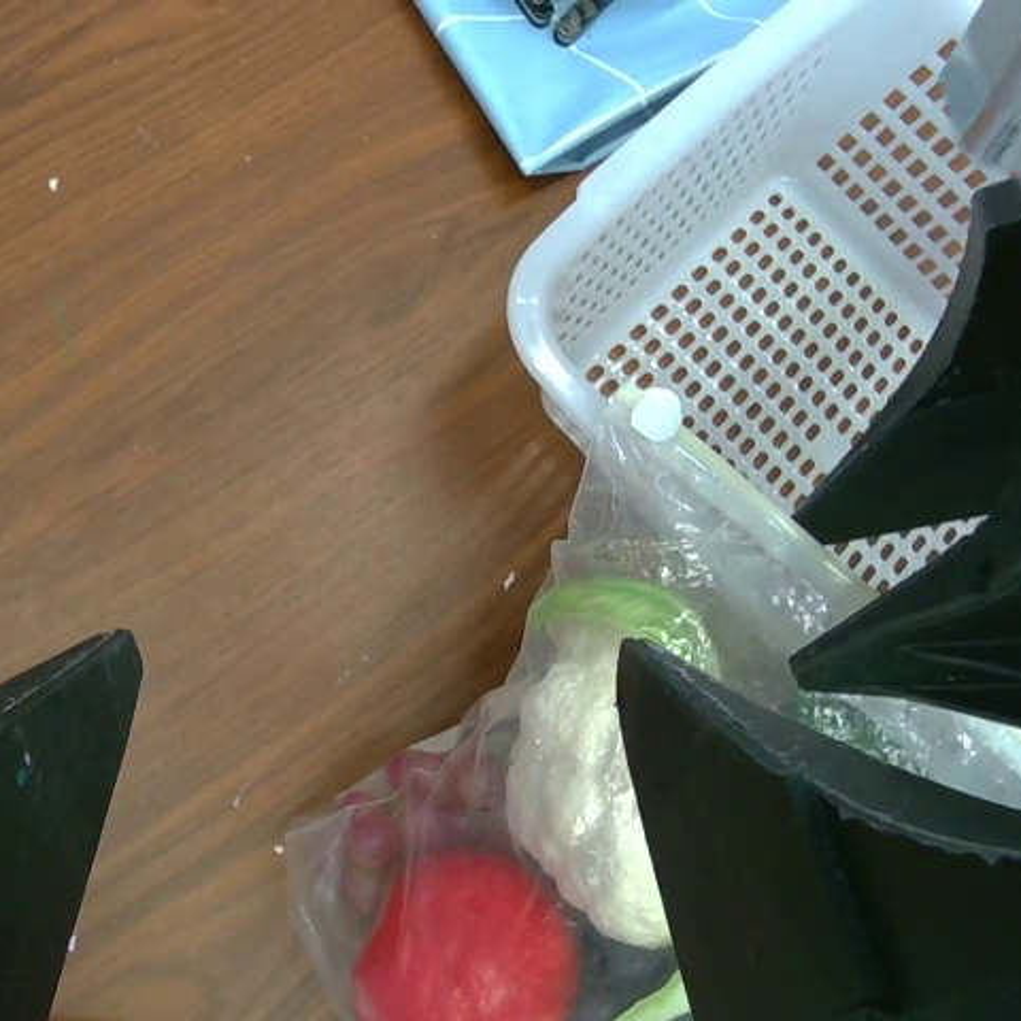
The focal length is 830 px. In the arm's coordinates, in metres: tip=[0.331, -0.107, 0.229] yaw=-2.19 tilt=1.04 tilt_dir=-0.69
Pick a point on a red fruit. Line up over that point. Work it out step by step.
Red fruit: at (471, 945)
Where the gripper would land: (333, 668)
Offset right in the picture ≈ 0.042 m
Offset up in the picture ≈ -0.087 m
Picture right, in the arm's axes = (cos(yaw), sin(yaw)) = (cos(-2.19), sin(-2.19)) = (-0.580, -0.814)
Picture up, in the arm's axes = (-sin(yaw), cos(yaw)) = (0.814, -0.580)
Move = offset right * picture right + offset up * picture up = 0.042 * (-0.580, -0.814) + (-0.087) * (0.814, -0.580) = (-0.095, 0.016) m
Target = tip + move = (0.331, -0.107) + (-0.095, 0.016) = (0.236, -0.091) m
Length of the move = sqrt((-0.095)^2 + 0.016^2) = 0.096 m
Lined up before the move (within 0.02 m)? 0.096 >= 0.02, so no
